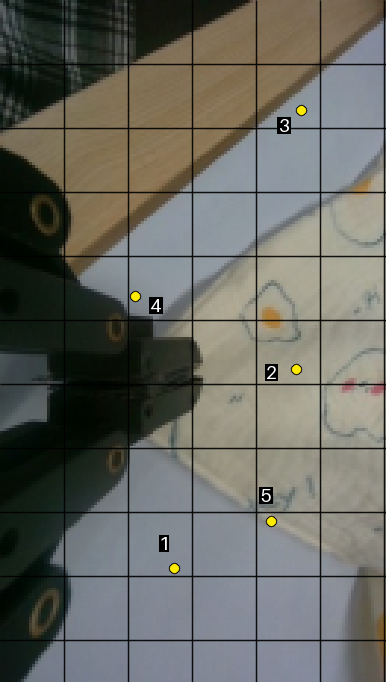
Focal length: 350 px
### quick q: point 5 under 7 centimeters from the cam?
No

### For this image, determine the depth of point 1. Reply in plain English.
Point 1 sits about 13.7 centimeters away.

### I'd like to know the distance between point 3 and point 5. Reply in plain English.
Close to 20.8 centimeters.

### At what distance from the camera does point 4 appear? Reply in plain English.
About 12.6 centimeters.

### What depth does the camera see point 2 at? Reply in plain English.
Point 2 sits about 16.4 centimeters away.

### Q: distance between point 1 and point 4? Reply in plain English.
My estimate is 10.8 centimeters.

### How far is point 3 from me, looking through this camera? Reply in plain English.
Approximately 18.5 centimeters.

